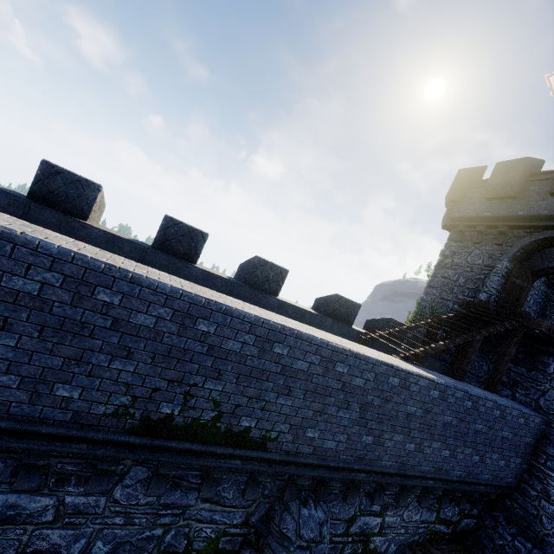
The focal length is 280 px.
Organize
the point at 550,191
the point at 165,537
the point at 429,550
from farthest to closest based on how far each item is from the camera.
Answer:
the point at 550,191 > the point at 429,550 > the point at 165,537

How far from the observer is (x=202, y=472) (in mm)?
5594

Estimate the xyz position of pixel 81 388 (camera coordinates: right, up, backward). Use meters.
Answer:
(-2.86, -1.63, -4.06)

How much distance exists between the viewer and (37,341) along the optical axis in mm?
3762

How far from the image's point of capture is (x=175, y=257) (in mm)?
8117

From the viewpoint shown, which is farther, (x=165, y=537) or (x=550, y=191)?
(x=550, y=191)

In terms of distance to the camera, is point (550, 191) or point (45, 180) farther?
point (550, 191)

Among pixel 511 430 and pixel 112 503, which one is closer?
pixel 112 503

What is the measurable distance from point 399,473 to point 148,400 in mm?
6515

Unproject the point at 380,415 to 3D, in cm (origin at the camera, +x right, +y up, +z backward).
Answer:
(241, -324, -646)

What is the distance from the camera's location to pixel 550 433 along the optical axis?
9398 mm

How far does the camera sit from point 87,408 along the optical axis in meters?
4.14

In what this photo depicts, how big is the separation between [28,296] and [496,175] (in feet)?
58.1

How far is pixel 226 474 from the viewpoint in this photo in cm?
538

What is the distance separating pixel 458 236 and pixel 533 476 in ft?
34.6

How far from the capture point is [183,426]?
4.73 m

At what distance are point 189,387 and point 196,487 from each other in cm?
260

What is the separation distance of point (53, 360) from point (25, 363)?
1.00 ft

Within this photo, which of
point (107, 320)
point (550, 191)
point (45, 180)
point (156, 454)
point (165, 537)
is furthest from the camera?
point (550, 191)

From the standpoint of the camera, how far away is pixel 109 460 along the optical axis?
14.8 ft

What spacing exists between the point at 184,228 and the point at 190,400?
16.9ft

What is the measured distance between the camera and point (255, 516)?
629cm

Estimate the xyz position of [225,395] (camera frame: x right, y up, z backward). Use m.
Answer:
(-0.91, -2.10, -4.92)
